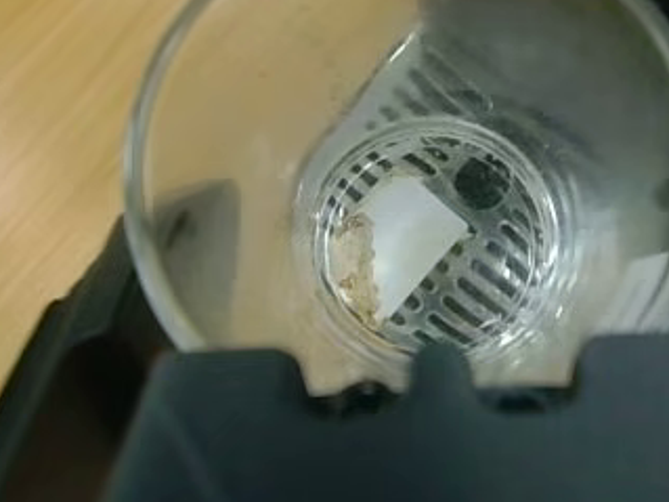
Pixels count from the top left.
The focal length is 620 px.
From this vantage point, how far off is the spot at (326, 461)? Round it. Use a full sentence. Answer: The distance between the lens and the spot at (326, 461) is 5 centimeters.
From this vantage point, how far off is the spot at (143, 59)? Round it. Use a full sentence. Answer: The distance between the lens and the spot at (143, 59) is 20 centimeters.
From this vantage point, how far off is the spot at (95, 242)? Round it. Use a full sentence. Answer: The distance between the lens and the spot at (95, 242) is 20 centimeters.
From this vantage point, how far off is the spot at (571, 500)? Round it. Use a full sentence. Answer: The distance between the lens and the spot at (571, 500) is 4 centimeters.
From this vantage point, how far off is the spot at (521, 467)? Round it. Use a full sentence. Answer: The distance between the lens and the spot at (521, 467) is 5 centimeters.
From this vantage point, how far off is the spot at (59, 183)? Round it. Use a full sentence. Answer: The distance between the lens and the spot at (59, 183) is 20 centimeters.
